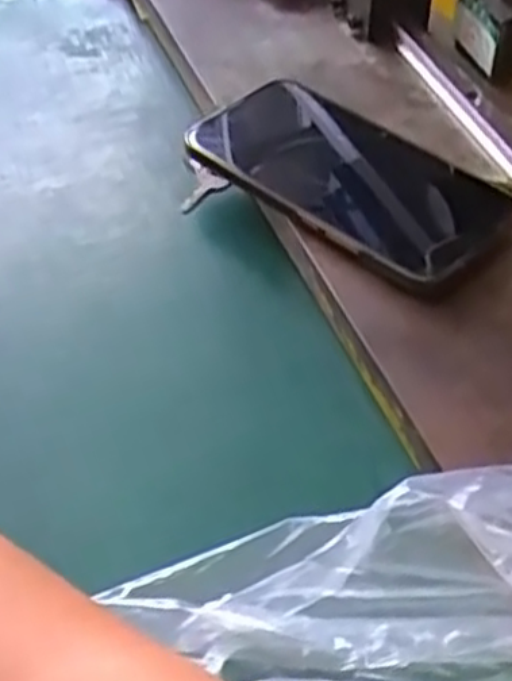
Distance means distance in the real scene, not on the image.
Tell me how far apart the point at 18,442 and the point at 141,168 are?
0.563ft

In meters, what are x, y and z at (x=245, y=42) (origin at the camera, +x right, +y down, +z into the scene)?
(-0.005, -0.169, 0.545)

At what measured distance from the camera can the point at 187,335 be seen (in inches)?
17.51

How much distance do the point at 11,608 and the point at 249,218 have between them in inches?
10.77

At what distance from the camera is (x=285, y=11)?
0.583 meters

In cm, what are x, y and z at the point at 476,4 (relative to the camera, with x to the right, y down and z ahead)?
(12.0, -18.0, 50.7)

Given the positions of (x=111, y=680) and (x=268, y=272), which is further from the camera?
(x=268, y=272)

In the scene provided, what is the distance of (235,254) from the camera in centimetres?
47.0

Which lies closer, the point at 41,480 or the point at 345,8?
the point at 41,480

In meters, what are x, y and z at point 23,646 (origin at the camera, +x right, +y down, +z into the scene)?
(-0.063, 0.084, 0.246)

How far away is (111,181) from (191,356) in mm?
116

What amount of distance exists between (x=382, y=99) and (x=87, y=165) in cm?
16.6

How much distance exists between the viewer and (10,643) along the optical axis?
9.68 inches

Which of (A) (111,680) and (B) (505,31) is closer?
(A) (111,680)

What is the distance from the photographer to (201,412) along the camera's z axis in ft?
1.411

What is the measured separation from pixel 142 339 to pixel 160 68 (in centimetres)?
22.1

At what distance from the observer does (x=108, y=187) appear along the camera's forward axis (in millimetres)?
496

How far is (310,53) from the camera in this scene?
21.56 inches

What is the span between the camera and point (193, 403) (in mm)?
434

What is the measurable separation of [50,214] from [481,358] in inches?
9.24

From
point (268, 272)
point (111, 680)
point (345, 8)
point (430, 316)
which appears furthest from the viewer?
point (345, 8)

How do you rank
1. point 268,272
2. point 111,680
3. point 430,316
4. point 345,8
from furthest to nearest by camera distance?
point 345,8, point 268,272, point 430,316, point 111,680

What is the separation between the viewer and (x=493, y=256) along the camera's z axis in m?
0.420
